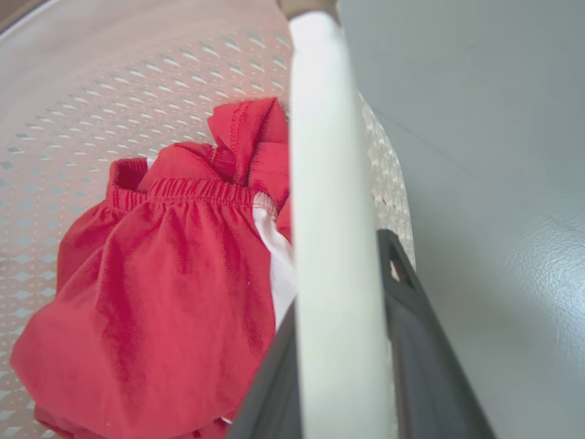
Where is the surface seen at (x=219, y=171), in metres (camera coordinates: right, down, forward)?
(-0.035, -0.024, 0.172)

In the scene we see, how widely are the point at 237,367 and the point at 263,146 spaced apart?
101mm

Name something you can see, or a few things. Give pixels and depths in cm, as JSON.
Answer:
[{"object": "red clothes", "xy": [157, 310], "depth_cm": 15.4}]

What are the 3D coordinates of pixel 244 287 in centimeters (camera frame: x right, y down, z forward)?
(-2.0, 3.0, 15.2)

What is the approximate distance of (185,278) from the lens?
6.01 inches

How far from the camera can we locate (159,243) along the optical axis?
0.515ft

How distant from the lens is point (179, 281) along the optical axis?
0.500 feet

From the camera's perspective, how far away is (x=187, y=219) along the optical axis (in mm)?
158

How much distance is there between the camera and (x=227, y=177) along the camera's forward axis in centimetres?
17.3

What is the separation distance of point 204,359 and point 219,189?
0.074 meters

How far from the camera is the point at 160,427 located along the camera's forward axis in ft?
0.500

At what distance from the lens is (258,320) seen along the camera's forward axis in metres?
0.152

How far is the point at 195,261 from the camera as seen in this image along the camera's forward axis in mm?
154

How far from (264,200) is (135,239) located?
0.060 metres
